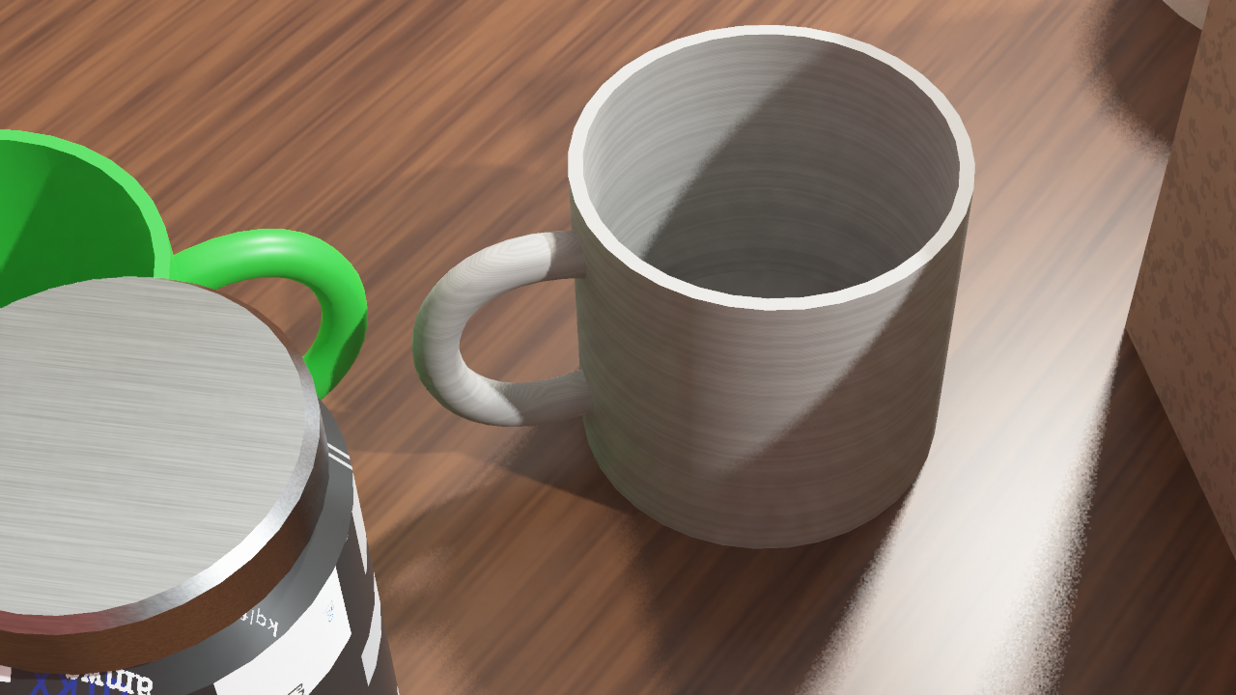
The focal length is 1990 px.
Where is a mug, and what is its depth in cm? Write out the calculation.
Position in the image: (751, 214)
Endpoints: (616, 489), (856, 40)
Span in pixels = √((856 - 616)² + (489 - 40)²) = 509 px
True span ≈ 11.2 cm
Depth = focal length · true span / span in pixels = 1990 · 11.2 / 509 = 43.8 cm
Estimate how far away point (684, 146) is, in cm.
44.8
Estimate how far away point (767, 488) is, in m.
0.421
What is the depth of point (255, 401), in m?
0.313
